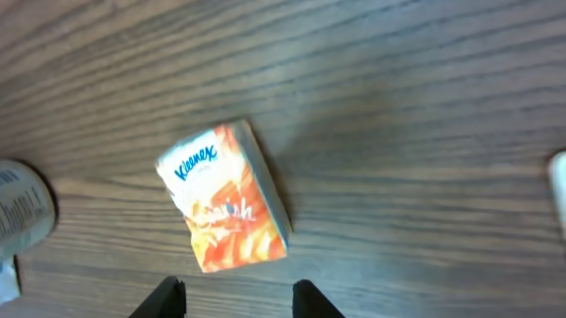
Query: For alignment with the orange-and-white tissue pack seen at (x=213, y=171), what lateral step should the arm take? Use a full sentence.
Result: Lining my fingers up with the orange-and-white tissue pack seen at (x=213, y=171) takes a sideways move of 1.7 cm left.
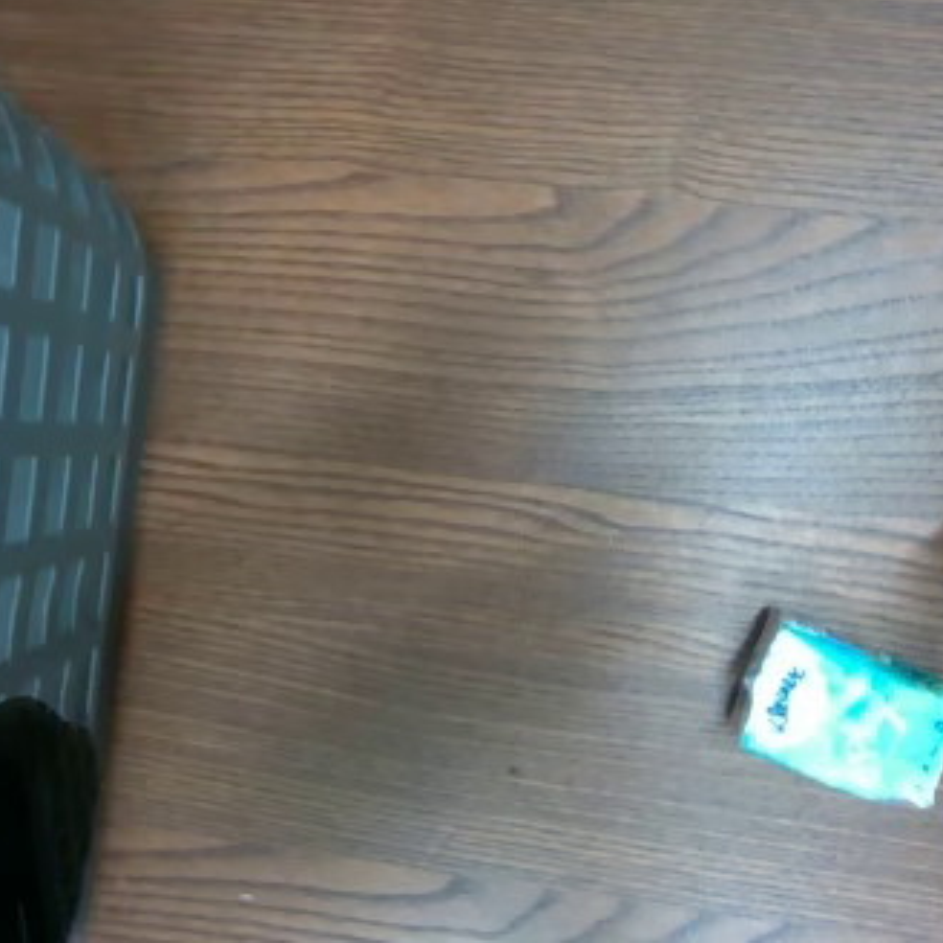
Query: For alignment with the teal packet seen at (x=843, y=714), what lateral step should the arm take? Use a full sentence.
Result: Lining my fingers up with the teal packet seen at (x=843, y=714) takes a sideways move of 12.0 cm right.
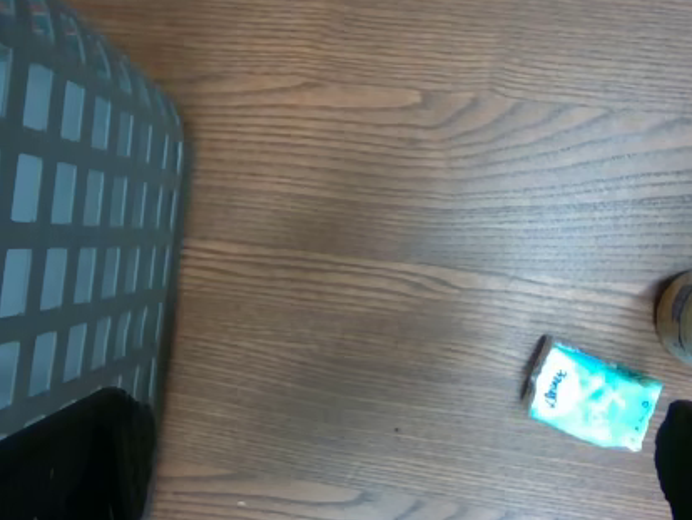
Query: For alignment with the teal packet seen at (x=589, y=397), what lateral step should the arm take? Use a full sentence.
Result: Lining my fingers up with the teal packet seen at (x=589, y=397) takes a sideways move of 12.0 cm right.
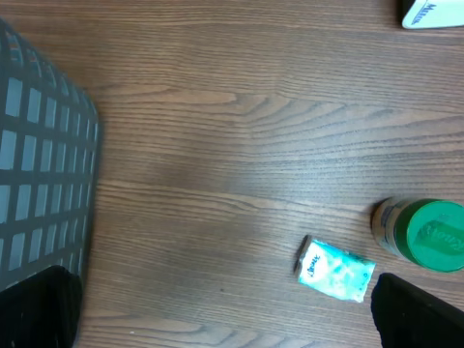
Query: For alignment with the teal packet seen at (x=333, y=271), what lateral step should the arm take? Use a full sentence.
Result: Lining my fingers up with the teal packet seen at (x=333, y=271) takes a sideways move of 12.0 cm right.
